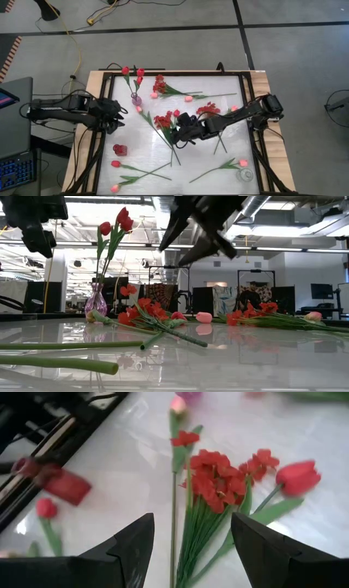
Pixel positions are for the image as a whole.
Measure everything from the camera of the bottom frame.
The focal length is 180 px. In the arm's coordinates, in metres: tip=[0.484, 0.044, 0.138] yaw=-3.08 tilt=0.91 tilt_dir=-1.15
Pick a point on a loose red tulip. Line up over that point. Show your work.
Loose red tulip: pixel (297, 478)
Where the gripper would land: (230, 551)
Offset right in the image ≈ 0.089 m
Offset up in the image ≈ 0.073 m
Image right, in the arm's axes = (cos(yaw), sin(yaw)) = (cos(-3.08), sin(-3.08)) = (-0.998, -0.062)
Image up, in the arm's axes = (-sin(yaw), cos(yaw)) = (0.062, -0.998)
Move = offset right * image right + offset up * image up = 0.089 * (-0.998, -0.062) + 0.073 * (0.062, -0.998) = (-0.084, -0.078) m
Target = tip + move = (0.484, 0.044) + (-0.084, -0.078) = (0.400, -0.034) m
Length of the move = sqrt((-0.084)^2 + (-0.078)^2) = 0.115 m
Lined up before the move (within 0.02 m)? 0.115 >= 0.02, so no
